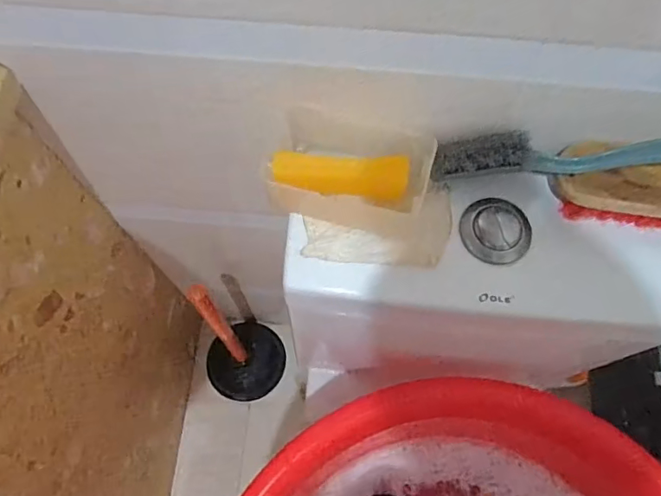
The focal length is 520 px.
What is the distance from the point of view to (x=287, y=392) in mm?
1086

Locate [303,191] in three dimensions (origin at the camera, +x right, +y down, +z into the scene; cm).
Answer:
(-2.1, -4.4, 41.1)

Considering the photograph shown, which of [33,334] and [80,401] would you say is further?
[80,401]

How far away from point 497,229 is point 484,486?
1.111 ft

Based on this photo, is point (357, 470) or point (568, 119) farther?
point (357, 470)

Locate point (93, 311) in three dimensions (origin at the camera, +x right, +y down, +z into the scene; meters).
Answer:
(-0.288, 0.077, 0.634)

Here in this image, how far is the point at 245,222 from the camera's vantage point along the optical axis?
67.1cm

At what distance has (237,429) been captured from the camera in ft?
3.555

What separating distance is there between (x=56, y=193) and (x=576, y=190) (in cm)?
49.6

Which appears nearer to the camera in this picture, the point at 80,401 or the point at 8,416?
the point at 8,416

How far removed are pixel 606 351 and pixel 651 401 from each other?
11.13 inches

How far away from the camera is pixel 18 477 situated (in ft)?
1.678

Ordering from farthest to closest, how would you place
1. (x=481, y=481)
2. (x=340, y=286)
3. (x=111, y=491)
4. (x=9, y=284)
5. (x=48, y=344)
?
(x=111, y=491)
(x=481, y=481)
(x=48, y=344)
(x=9, y=284)
(x=340, y=286)

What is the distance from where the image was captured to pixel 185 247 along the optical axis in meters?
0.716

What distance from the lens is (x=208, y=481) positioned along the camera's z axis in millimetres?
1056

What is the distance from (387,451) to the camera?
602mm

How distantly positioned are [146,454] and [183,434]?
185 millimetres

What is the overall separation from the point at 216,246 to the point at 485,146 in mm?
410

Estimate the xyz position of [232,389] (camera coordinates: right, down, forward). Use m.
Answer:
(-0.205, 0.295, 1.086)

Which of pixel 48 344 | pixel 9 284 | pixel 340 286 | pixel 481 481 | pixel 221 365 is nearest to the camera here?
pixel 340 286

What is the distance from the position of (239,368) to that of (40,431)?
1.851 ft

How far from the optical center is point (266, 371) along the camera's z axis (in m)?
1.088

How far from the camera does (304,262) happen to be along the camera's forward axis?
0.424 metres
